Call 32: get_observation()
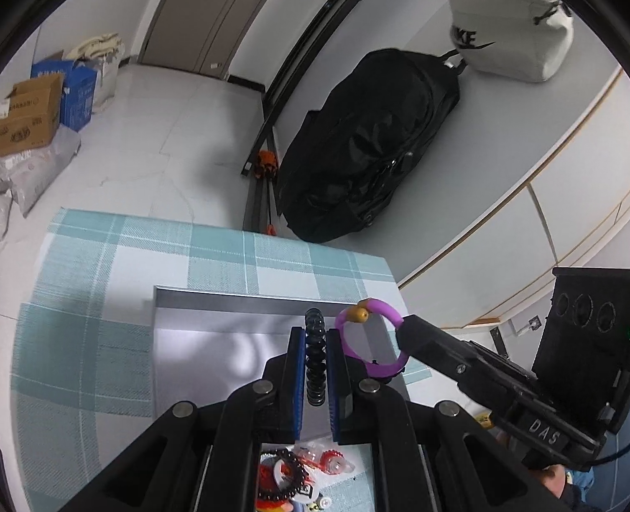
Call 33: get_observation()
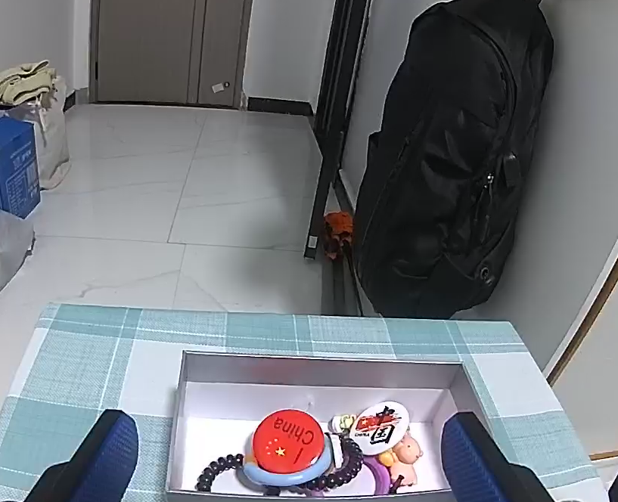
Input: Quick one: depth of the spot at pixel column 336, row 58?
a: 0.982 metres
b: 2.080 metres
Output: b
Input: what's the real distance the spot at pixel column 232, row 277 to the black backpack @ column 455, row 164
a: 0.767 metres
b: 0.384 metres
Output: a
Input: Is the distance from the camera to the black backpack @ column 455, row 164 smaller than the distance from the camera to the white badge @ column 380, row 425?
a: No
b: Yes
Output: a
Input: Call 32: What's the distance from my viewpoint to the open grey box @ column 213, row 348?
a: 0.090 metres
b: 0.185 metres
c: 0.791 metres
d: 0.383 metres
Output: b
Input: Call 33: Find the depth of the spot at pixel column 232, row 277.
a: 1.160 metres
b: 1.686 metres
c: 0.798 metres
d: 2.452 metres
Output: a
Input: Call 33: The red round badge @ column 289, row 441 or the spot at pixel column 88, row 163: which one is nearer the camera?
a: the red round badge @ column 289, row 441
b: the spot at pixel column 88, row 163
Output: a
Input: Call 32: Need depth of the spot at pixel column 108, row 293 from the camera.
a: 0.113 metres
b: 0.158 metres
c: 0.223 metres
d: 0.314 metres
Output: b
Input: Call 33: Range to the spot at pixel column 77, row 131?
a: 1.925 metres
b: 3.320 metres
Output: a
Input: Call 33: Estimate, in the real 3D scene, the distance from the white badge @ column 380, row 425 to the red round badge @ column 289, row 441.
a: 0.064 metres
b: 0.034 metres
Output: a
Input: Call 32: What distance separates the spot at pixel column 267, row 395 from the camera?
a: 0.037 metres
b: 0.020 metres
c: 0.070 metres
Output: c
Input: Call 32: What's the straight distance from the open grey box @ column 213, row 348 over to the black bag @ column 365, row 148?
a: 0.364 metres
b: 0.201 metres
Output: a
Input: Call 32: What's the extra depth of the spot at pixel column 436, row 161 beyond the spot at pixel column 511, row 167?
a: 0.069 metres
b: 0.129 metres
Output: b
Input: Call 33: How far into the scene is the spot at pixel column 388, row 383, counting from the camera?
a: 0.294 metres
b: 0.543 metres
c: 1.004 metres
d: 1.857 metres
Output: a
